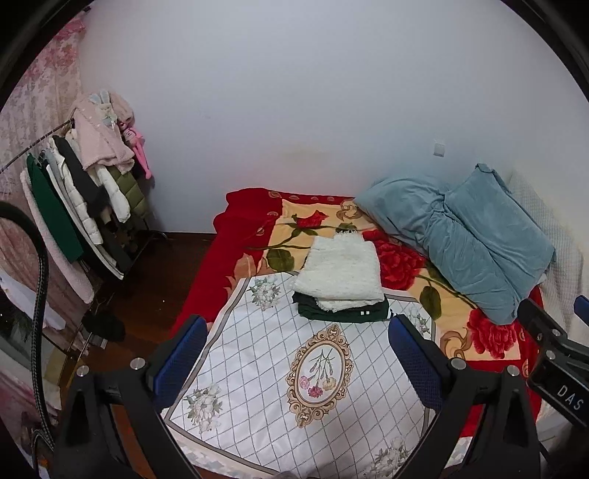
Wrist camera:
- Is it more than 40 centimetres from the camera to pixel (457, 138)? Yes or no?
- yes
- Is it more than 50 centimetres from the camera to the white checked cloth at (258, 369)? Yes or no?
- yes
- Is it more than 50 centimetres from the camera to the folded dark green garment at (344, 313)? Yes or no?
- yes
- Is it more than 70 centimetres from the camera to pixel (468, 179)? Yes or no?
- yes
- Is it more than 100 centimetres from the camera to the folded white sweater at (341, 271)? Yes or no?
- no
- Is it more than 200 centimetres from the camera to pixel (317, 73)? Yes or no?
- no
